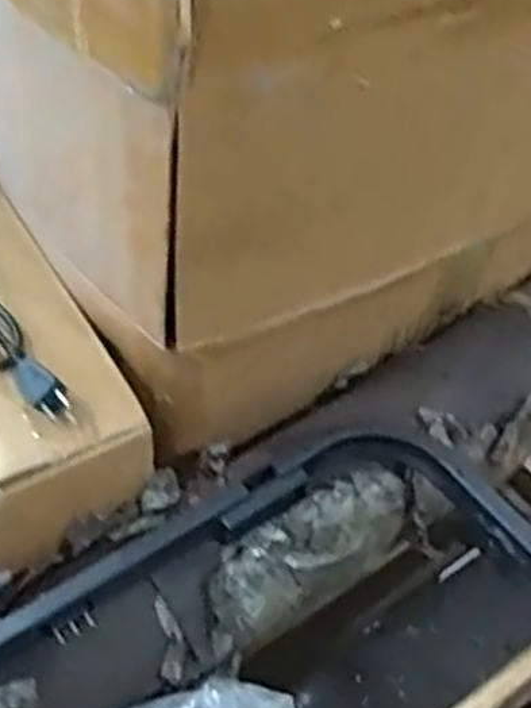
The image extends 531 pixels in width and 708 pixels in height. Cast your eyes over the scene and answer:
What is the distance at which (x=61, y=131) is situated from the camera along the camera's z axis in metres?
0.61

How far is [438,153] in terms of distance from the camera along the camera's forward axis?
25.50 inches

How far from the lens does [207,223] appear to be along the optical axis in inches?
22.65

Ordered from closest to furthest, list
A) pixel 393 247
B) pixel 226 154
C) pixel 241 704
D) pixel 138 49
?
pixel 138 49 → pixel 226 154 → pixel 241 704 → pixel 393 247

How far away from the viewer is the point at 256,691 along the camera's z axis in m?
0.62

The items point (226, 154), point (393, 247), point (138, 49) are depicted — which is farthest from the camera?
point (393, 247)

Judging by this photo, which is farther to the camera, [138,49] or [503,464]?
[503,464]

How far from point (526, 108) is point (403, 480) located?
266 millimetres

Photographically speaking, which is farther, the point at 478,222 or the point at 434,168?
the point at 478,222

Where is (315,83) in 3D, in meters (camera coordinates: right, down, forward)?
(0.026, -0.145, 0.531)

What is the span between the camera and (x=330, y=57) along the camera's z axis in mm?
520

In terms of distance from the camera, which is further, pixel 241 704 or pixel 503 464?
pixel 503 464

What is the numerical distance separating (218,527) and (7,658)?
0.16 m

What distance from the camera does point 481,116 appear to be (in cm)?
63.8

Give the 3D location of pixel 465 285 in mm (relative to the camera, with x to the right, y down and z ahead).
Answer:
(162, -54, 790)

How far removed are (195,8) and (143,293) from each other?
8.06 inches

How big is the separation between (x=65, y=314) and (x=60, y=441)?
11.5 centimetres

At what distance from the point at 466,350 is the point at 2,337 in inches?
14.65

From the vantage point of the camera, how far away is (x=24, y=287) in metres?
0.71

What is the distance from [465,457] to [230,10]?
0.40m

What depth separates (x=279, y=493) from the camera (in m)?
0.65

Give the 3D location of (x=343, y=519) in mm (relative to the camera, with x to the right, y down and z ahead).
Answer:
(56, 118, 674)

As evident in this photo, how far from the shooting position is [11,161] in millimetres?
705
